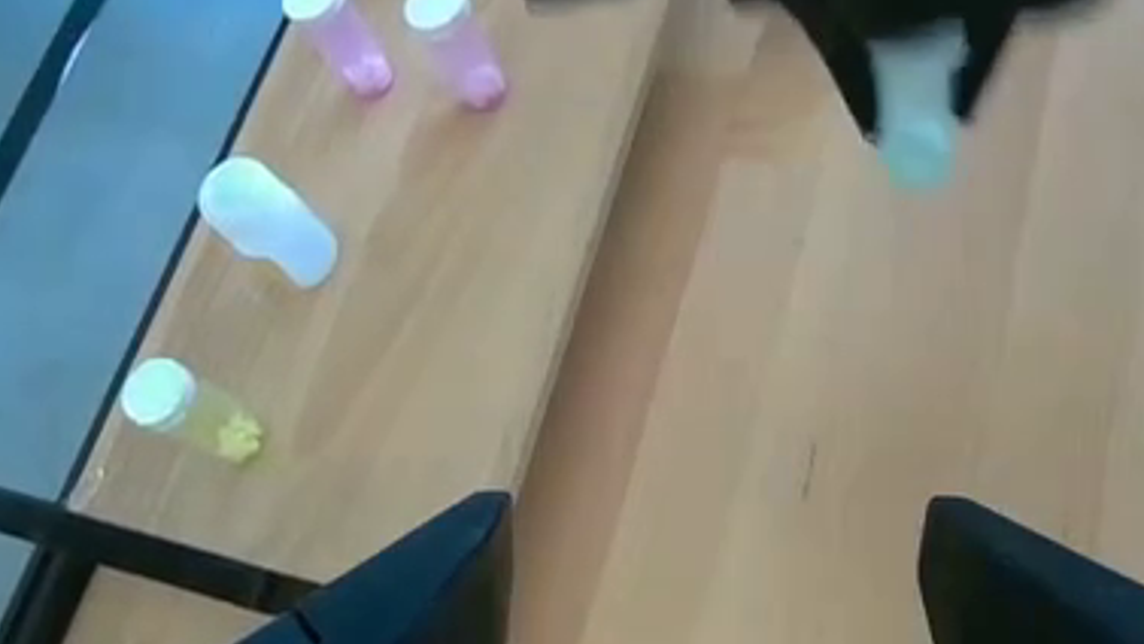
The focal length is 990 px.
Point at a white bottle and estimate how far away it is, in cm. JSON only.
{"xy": [253, 208], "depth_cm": 39.4}
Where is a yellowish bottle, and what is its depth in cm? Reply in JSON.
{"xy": [174, 405], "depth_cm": 36.5}
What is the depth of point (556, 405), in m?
0.448
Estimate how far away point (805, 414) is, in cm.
42.3
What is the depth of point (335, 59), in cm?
44.1
